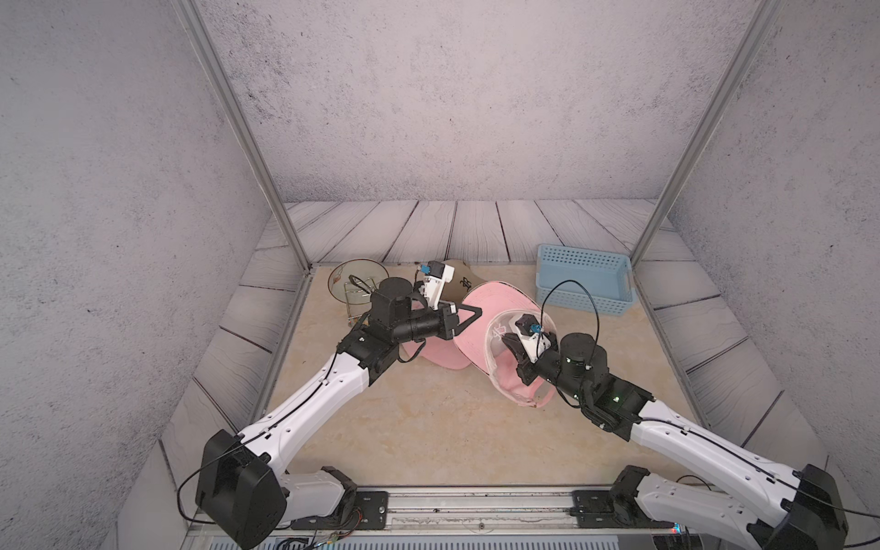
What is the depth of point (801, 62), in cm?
66.3
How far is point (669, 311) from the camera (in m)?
1.08
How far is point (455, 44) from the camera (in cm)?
77.3
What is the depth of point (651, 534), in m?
0.71
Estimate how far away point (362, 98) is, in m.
0.86
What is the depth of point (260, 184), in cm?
99.0
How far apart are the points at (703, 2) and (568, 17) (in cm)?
27.5
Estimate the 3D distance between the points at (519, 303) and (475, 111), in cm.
52.4
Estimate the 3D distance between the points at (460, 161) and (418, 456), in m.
0.79
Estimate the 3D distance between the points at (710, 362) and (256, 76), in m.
1.34
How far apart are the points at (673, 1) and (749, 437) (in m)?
0.97
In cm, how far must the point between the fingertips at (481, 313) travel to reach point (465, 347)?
7.4
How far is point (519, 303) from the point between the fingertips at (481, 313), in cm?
7.8
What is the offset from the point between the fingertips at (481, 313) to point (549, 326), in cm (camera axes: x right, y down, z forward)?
14.6, 2.8, 3.2
